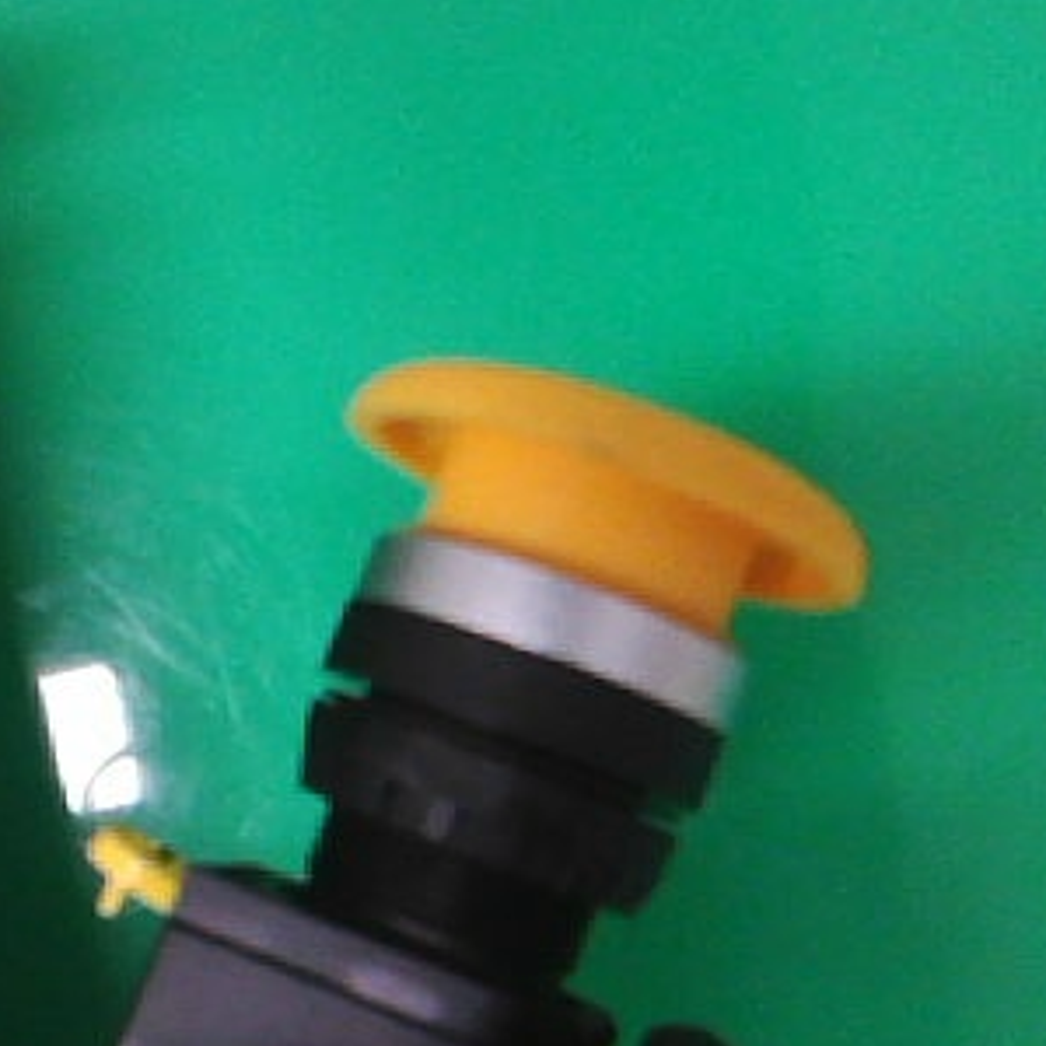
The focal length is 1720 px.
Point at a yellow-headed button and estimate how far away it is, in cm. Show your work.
Location: (589, 481)
Opposite edges: (358, 398), (863, 585)
Apparent size = √((863 − 358)² + (585 − 398)²) = 539 px
Actual size ≈ 3.7 cm
Distance from the camera = focal length × actual size / apparent size = 1720 × 3.7 / 539 = 11.8 cm
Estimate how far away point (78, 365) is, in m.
0.195
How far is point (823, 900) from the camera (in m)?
0.194
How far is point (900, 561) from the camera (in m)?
0.194
